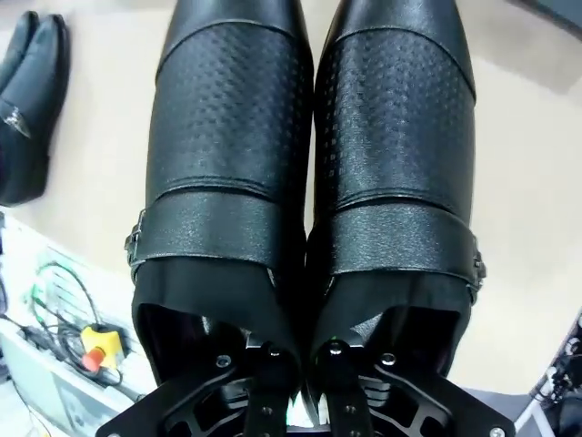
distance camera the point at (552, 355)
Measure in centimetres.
29.3
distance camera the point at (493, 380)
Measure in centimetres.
31.3
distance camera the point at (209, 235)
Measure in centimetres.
10.2
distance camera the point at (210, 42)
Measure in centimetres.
10.9
